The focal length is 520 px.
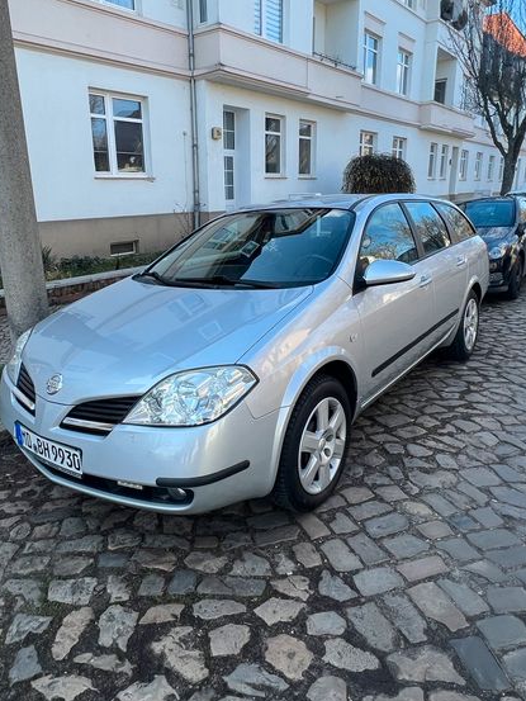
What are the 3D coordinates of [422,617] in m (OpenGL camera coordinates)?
(0.65, -1.09, -2.28)

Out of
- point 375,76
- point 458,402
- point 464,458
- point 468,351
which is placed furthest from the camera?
point 375,76

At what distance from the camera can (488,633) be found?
7.26ft

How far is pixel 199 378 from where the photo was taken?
2.37m

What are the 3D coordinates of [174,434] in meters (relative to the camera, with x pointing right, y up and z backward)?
(-0.40, -0.36, -2.29)

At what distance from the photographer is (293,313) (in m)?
2.75

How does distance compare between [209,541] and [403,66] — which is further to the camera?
[403,66]

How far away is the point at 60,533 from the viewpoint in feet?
8.93

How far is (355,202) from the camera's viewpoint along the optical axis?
389 cm

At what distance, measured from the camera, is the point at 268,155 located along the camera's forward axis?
13654 millimetres

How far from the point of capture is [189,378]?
93.4 inches

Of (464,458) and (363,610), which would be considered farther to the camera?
(464,458)

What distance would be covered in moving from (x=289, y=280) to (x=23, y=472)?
6.78ft

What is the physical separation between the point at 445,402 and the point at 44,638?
3.33 metres

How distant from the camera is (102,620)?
221cm

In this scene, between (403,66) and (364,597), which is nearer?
(364,597)

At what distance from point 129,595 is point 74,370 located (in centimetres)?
106

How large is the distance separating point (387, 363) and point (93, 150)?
846cm

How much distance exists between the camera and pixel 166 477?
229 cm

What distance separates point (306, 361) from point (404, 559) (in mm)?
1042

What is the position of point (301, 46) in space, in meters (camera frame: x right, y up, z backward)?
(0.94, 7.82, -13.14)

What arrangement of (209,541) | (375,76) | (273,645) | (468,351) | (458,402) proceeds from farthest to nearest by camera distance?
1. (375,76)
2. (468,351)
3. (458,402)
4. (209,541)
5. (273,645)

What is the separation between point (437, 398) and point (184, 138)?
925 cm
